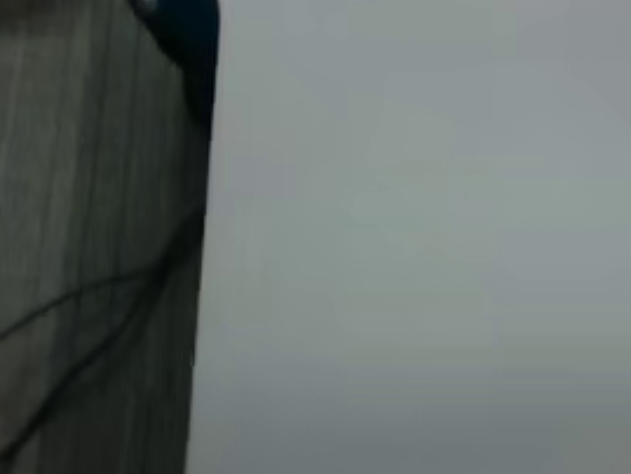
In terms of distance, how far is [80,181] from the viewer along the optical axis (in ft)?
4.476

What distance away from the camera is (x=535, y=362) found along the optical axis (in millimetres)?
338

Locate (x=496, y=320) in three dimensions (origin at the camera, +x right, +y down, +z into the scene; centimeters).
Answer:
(4.4, 2.0, 34.7)

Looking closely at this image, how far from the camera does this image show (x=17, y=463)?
122.5 cm

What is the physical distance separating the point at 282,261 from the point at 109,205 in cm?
98.1

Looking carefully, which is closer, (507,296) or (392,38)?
(507,296)

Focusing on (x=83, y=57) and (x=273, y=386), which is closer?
(x=273, y=386)

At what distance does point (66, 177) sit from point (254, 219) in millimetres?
1013

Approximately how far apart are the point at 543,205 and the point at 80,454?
0.909 metres

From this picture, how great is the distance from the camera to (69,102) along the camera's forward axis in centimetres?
142.3

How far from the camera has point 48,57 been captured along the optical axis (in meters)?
1.464

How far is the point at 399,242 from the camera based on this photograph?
1.207ft

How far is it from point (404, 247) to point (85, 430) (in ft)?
2.937

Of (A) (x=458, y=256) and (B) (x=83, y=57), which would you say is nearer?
(A) (x=458, y=256)

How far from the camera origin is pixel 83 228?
1.334m

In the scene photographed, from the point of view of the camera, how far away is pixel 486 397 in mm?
337

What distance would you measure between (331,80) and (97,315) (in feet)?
2.968

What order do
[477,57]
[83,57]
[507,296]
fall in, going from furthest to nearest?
[83,57] > [477,57] > [507,296]

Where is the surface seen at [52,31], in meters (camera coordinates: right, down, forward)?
(-0.271, -0.212, 1.482)

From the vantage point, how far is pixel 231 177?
39.7cm

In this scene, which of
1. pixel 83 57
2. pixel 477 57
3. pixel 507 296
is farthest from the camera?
pixel 83 57

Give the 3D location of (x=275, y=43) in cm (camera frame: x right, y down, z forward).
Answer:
(-1.2, -5.7, 41.8)

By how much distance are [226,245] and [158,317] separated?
34.64 inches
